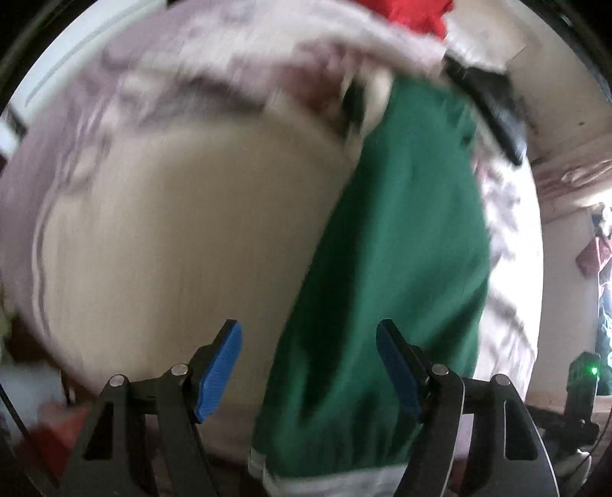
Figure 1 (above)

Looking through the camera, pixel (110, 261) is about 20 centimetres away.
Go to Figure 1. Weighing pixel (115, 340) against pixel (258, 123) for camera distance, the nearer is pixel (115, 340).
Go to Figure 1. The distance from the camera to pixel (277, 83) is 28 centimetres.
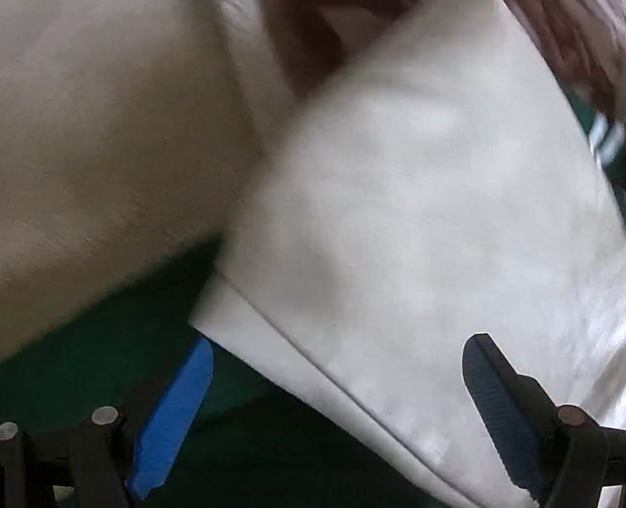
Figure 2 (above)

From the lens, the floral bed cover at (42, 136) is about 17 centimetres away.
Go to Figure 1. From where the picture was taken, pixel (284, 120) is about 27 centimetres away.
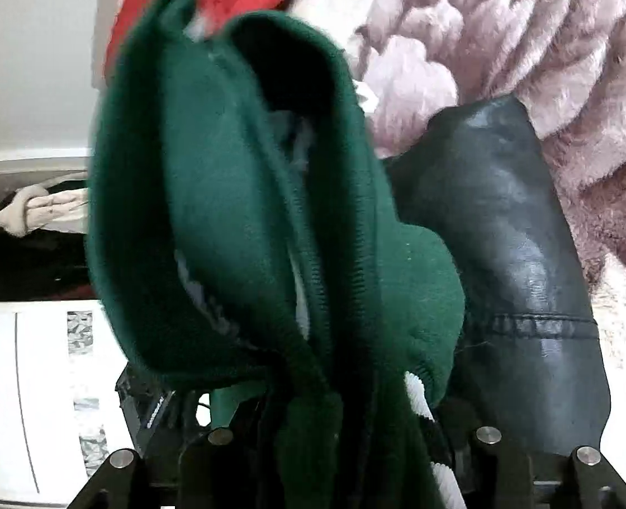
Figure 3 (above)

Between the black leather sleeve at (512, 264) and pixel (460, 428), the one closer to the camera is pixel (460, 428).
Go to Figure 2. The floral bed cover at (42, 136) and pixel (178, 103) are 9 centimetres apart.
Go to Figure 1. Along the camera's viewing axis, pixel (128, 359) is 19 centimetres out.
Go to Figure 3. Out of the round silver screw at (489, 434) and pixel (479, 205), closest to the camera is the round silver screw at (489, 434).
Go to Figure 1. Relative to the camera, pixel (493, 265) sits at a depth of 33 centimetres.
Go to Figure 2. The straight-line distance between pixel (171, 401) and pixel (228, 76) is 18 centimetres.
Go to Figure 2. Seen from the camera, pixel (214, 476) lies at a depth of 15 centimetres.
